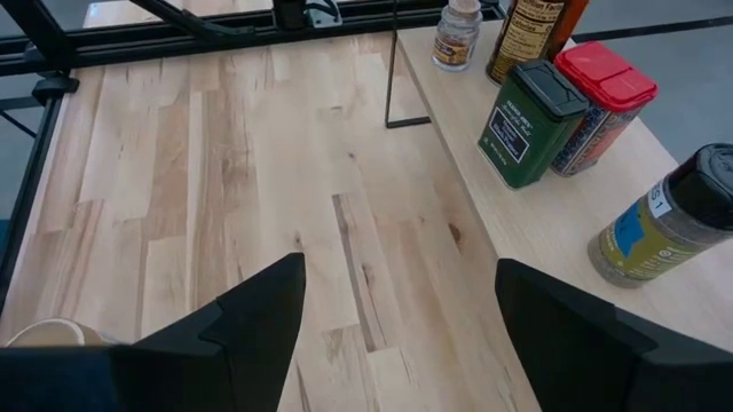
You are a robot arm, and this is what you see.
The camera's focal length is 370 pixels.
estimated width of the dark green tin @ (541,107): 5.9 centimeters.
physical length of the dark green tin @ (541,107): 8.4 centimeters.
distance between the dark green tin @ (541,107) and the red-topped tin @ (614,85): 6.0 centimeters.
